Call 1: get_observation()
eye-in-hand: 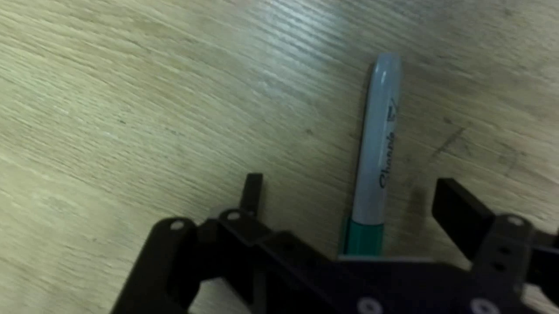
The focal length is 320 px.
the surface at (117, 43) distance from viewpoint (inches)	7.1
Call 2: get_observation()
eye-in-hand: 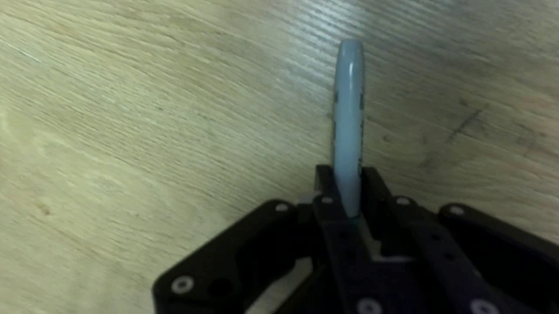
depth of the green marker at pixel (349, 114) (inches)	6.1
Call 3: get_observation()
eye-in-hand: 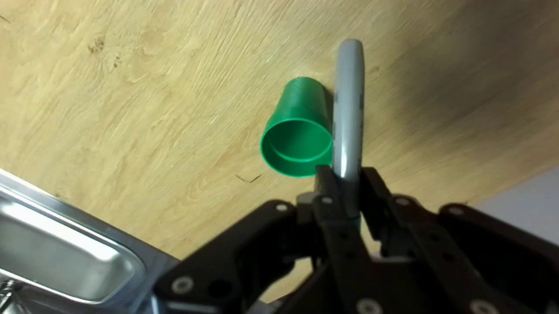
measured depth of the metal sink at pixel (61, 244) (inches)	27.0
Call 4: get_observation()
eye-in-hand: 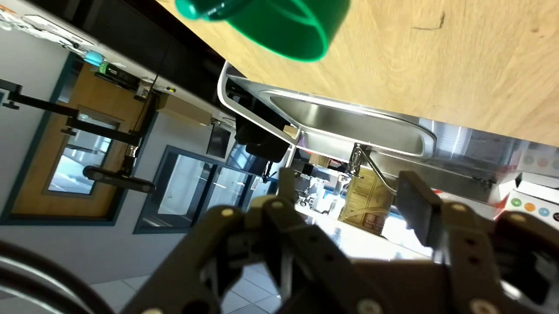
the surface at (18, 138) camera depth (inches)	106.9
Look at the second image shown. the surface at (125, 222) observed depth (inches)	8.7
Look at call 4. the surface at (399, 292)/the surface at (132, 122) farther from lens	surface at (132, 122)
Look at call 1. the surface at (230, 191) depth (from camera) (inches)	7.3
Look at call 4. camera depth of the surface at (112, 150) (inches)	135.3
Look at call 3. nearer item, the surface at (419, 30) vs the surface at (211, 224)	surface at (419, 30)
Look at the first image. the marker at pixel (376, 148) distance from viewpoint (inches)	6.4
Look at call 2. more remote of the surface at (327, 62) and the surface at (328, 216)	surface at (327, 62)
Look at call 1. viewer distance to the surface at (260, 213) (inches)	7.3
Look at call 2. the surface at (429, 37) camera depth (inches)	7.0
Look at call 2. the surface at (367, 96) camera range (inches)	7.3
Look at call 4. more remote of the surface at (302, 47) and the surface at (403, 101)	surface at (403, 101)
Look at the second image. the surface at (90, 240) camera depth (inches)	8.9
